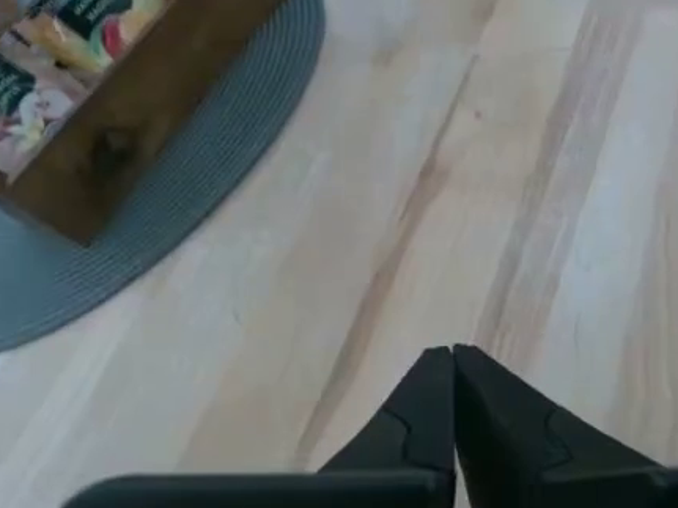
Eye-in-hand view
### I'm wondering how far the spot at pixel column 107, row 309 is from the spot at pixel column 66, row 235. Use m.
approx 0.058 m

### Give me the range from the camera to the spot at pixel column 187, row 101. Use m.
Roughly 0.334 m.

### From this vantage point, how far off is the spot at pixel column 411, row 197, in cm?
Around 21.8 cm.

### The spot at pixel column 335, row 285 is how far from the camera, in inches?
I'd say 8.4 in.

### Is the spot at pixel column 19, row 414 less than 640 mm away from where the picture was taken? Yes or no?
yes

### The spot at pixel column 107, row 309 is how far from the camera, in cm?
Close to 27.0 cm.

